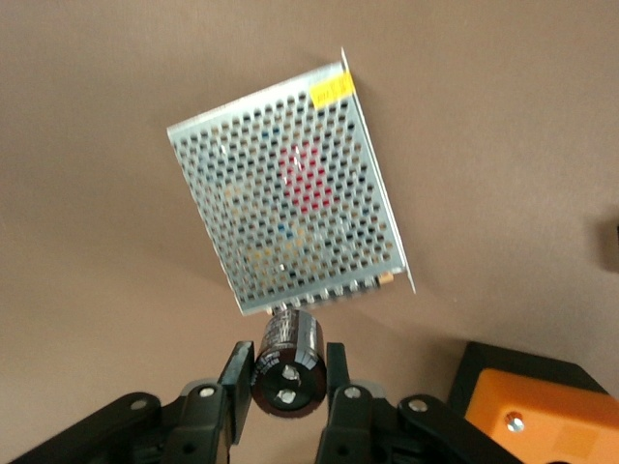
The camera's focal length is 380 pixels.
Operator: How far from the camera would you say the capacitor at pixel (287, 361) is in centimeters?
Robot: 14.3
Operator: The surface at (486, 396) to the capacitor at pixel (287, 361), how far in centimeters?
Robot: 12.6
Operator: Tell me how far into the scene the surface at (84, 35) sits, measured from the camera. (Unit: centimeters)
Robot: 22.1
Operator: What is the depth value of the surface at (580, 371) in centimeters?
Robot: 23.2
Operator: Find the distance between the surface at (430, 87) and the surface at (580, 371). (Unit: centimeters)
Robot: 19.7
